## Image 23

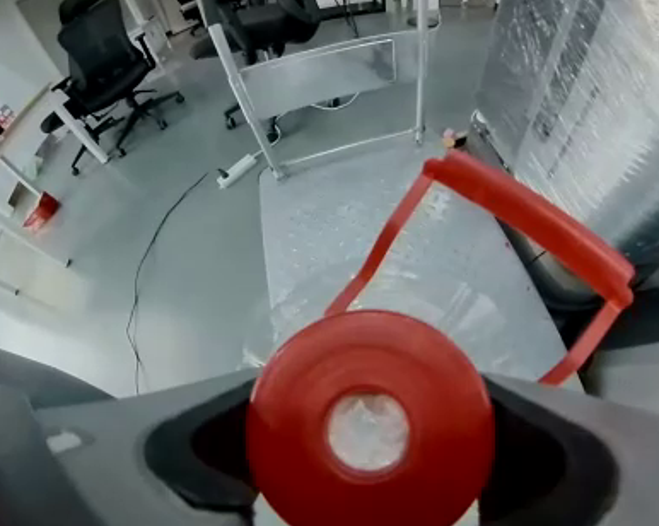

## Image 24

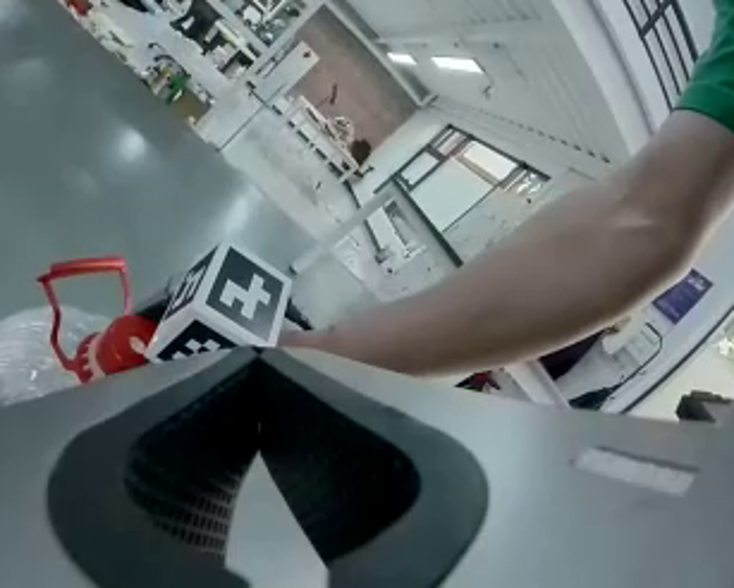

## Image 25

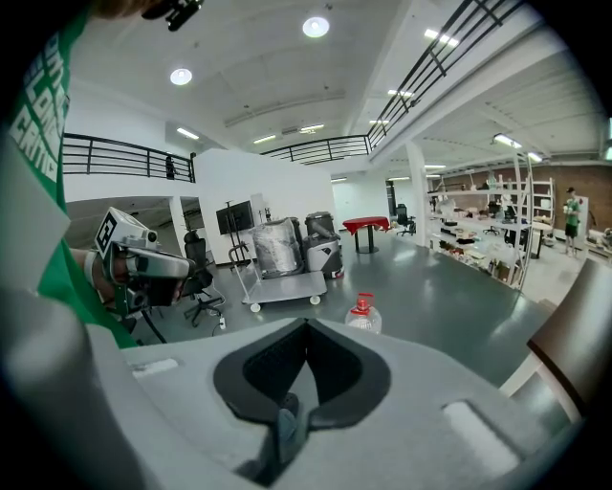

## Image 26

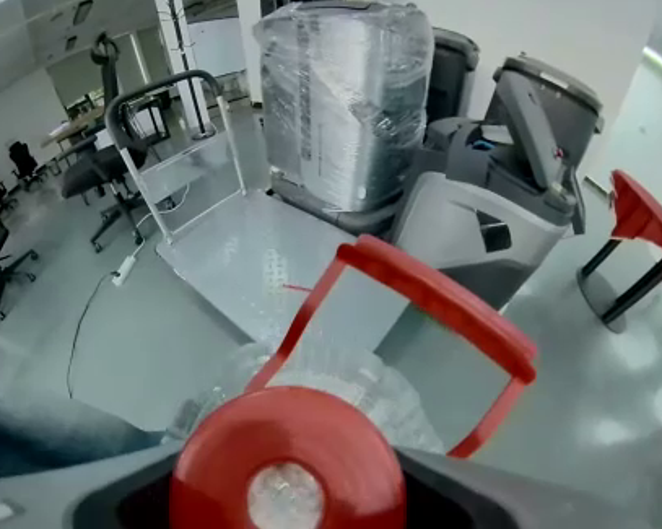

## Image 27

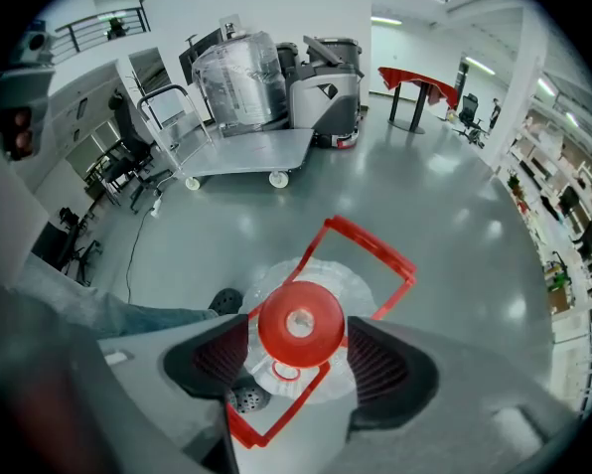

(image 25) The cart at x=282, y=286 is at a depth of 1.97 m.
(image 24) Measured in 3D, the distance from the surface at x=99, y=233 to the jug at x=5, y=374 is 0.89 m.
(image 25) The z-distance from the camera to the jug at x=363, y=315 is 0.82 m.
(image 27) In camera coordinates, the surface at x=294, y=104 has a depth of 1.01 m.
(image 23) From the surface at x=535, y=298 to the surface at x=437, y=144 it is 0.58 m.
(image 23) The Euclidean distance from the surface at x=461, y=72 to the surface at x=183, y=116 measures 1.95 m.
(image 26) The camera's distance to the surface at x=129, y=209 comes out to 1.42 m.
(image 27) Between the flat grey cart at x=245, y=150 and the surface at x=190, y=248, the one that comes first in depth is the surface at x=190, y=248.
